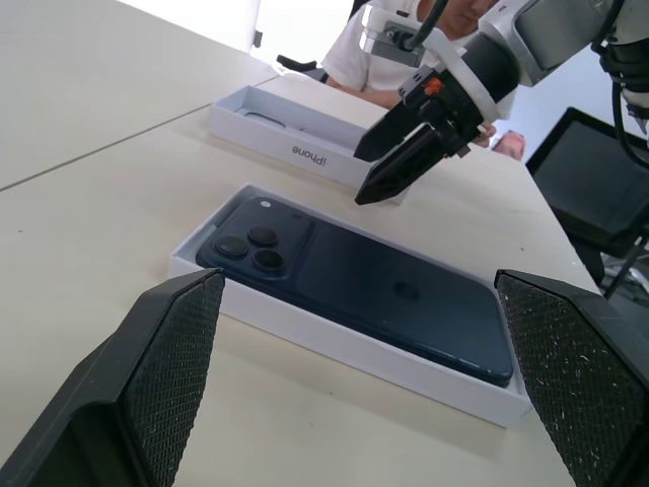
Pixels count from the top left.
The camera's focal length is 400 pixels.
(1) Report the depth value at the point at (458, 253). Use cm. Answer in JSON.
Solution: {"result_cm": 33.2}
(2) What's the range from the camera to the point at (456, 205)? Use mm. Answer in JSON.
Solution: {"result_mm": 414}
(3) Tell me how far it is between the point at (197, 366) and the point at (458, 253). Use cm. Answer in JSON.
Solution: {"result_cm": 28.4}
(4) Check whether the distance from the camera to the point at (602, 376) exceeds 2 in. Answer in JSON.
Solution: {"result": true}
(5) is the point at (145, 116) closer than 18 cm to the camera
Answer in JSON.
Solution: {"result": false}
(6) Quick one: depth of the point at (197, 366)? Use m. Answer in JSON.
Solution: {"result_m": 0.085}
